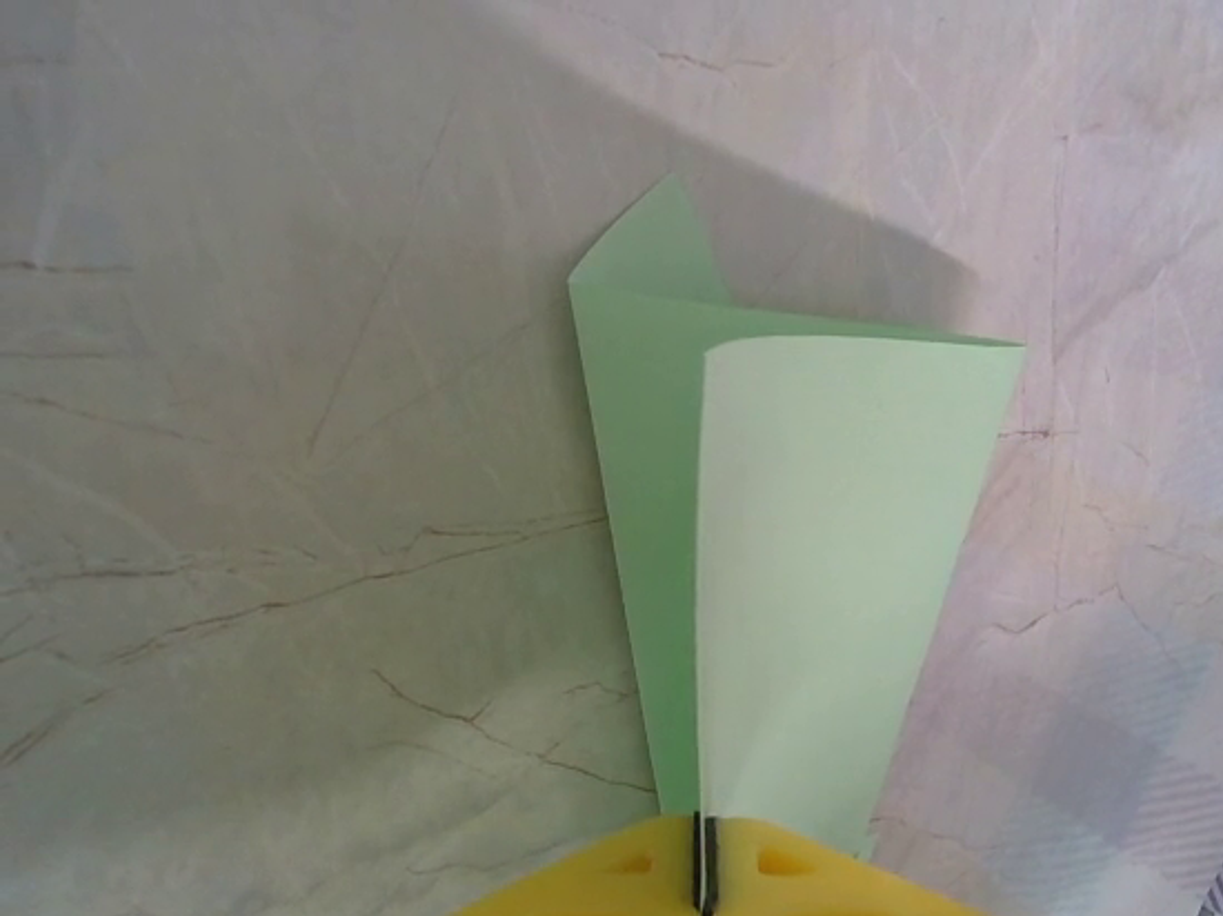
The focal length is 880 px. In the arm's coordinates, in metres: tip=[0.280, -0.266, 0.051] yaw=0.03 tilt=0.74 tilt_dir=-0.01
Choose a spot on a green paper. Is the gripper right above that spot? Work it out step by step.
Green paper: pixel (650, 290)
Spot straight below the gripper: (530, 717)
Error right in the picture: about 0.022 m
Error up in the picture: about 0.052 m
Picture right, in the arm's axes = (cos(yaw), sin(yaw)) = (cos(0.03), sin(0.03)) = (1.000, 0.030)
Picture up, in the arm's axes = (-sin(yaw), cos(yaw)) = (-0.030, 1.000)
Move = error right * picture right + error up * picture up = 0.022 * (1.000, 0.030) + 0.052 * (-0.030, 1.000) = (0.020, 0.053) m
Goal = tip + move = (0.280, -0.266) + (0.020, 0.053) = (0.300, -0.213) m
Distance to move = sqrt(0.020^2 + 0.053^2) = 0.057 m
Lined up (within 0.02 m)? 0.057 >= 0.02, so no
